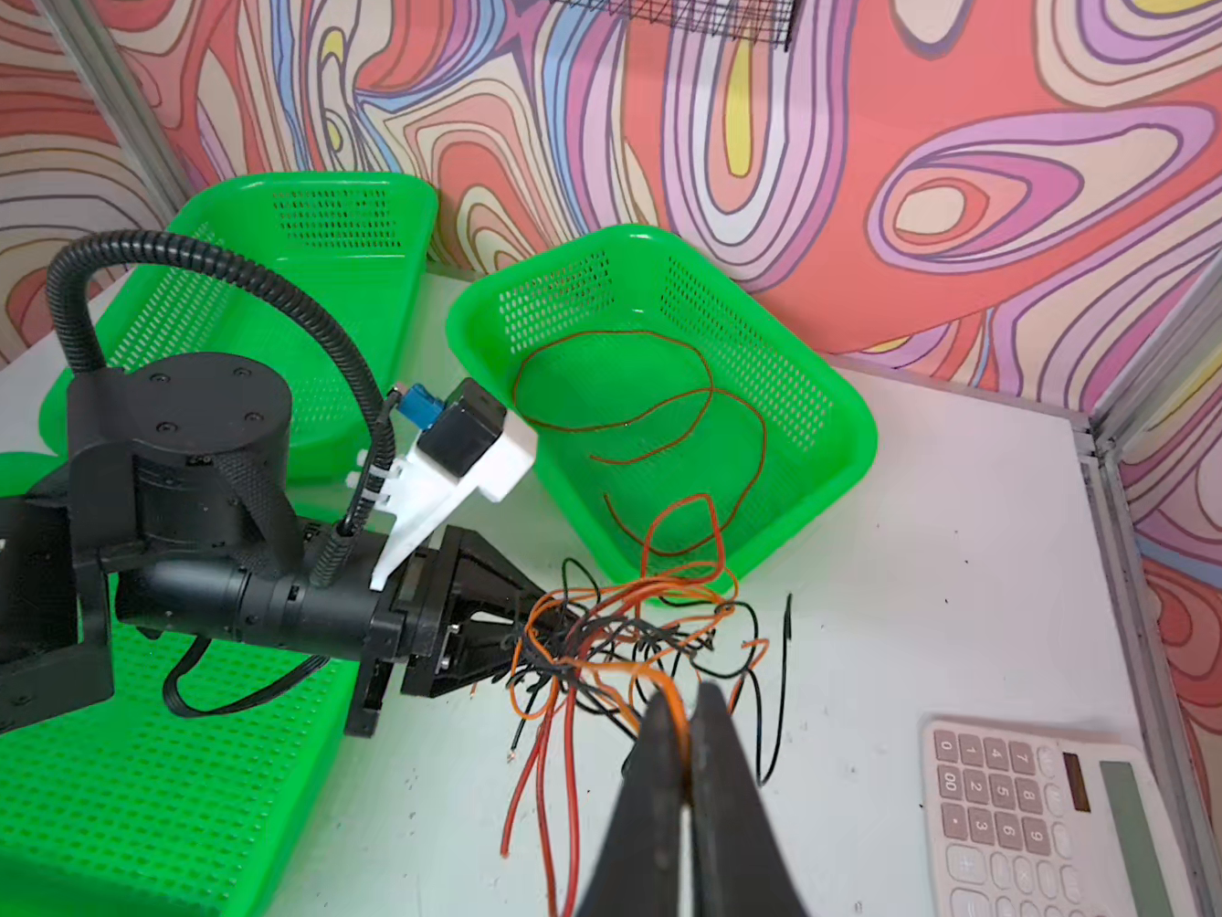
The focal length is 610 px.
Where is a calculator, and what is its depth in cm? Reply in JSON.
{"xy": [1049, 824], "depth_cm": 40.9}
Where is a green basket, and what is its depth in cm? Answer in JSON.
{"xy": [623, 280], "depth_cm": 70.8}
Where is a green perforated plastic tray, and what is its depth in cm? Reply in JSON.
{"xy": [123, 809], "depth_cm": 40.3}
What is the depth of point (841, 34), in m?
0.522
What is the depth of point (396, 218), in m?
0.740
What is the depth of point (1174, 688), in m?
0.534
